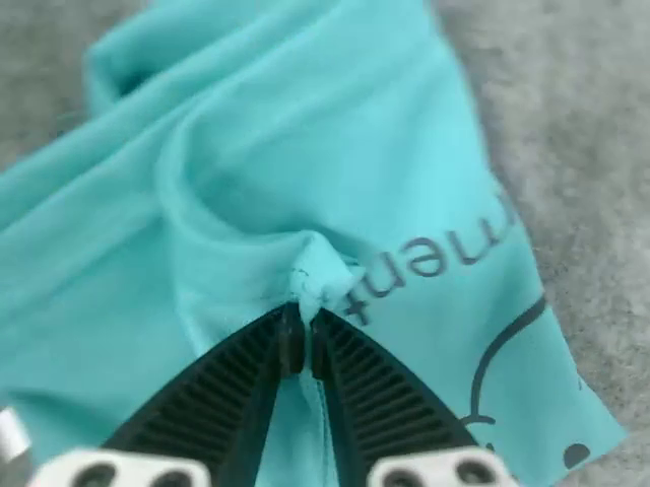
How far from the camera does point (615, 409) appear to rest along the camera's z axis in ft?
0.557

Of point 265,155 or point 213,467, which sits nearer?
point 213,467

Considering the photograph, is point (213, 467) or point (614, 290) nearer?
point (213, 467)

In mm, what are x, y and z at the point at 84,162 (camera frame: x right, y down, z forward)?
(-68, -22, 134)

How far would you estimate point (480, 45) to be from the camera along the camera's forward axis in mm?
137

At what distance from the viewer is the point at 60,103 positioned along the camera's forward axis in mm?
141

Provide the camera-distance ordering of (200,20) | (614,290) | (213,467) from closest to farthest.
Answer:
(213,467)
(200,20)
(614,290)

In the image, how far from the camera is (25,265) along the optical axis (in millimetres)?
139

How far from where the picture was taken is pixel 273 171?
0.138 metres

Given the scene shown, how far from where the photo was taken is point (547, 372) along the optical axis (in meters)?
0.146

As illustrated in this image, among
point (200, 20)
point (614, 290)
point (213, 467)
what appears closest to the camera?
point (213, 467)

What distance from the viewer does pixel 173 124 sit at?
133 millimetres

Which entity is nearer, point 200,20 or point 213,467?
point 213,467

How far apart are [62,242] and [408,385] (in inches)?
4.28

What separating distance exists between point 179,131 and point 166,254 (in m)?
0.038

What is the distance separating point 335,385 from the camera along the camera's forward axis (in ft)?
0.329

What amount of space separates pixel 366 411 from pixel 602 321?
113 mm

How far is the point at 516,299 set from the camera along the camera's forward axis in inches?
5.63

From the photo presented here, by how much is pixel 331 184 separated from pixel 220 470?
8.5cm

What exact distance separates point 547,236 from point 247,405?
0.112 m

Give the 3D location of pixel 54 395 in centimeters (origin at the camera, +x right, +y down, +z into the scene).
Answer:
(-8.5, 5.0, 14.8)

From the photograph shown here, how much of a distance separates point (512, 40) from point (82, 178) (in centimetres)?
13.2

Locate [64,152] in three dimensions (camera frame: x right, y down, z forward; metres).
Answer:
(-0.074, -0.025, 0.133)
